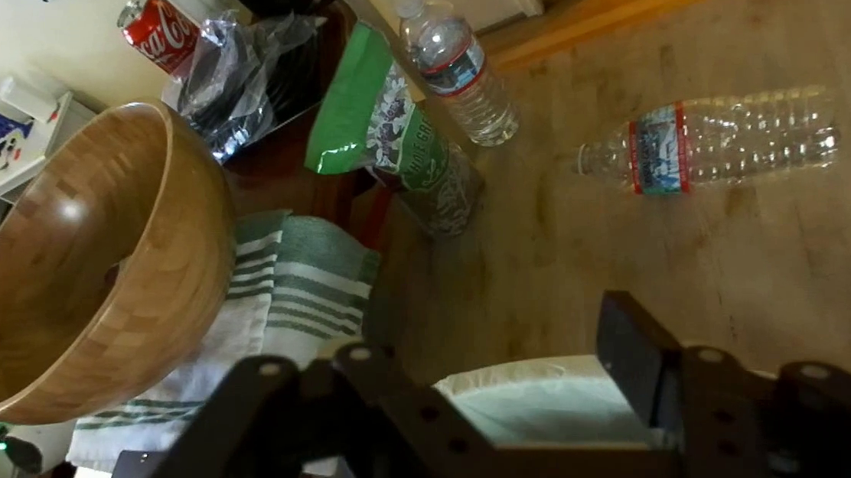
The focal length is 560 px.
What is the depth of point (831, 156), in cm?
42.8
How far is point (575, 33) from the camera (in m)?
1.812
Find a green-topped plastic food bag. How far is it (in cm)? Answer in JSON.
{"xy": [376, 133], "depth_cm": 47.7}
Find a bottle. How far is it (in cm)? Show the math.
Location: (444, 49)
Edges: (427, 82), (481, 47)
Apparent span = √((481 - 427)² + (82 - 47)²) = 64 px
True span ≈ 5.8 cm
Depth = focal length · true span / apparent span = 560 · 5.8 / 64 = 50.8 cm
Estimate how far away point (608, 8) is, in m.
1.778
